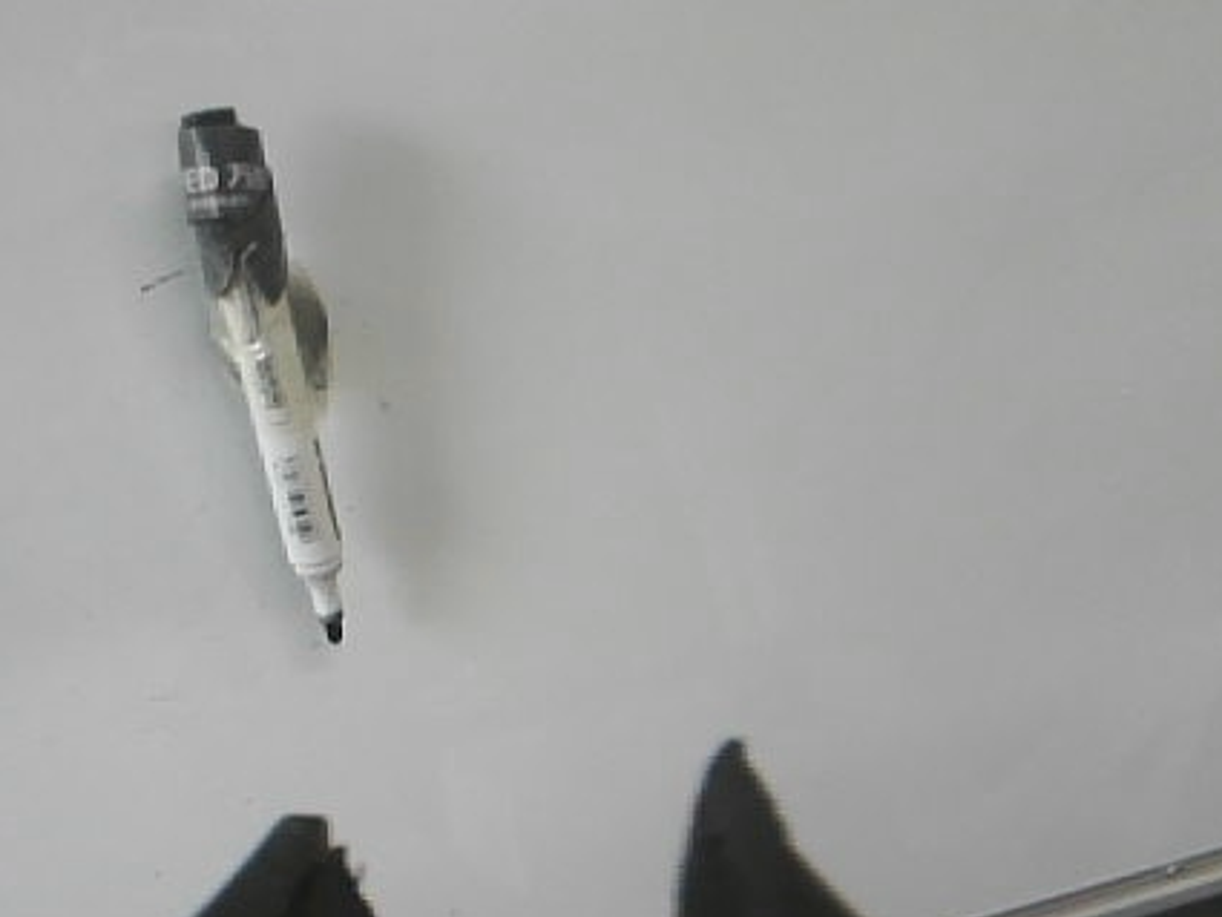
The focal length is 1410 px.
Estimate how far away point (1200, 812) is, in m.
0.485
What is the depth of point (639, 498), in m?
0.403
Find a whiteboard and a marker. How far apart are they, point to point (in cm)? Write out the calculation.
Whiteboard: at (898, 375), depth: about 40.5 cm
Marker: at (231, 211), depth: about 32.2 cm
Offset in the image plane: about 17.6 cm
Depth offset = 40.5 - 32.2 = 8.3 cm
Straight-line distance = sqrt(offset in the image plane^2 + depth offset^2) = sqrt(17.6^2 + 8.3^2) = 19.5 cm
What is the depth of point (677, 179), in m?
0.374
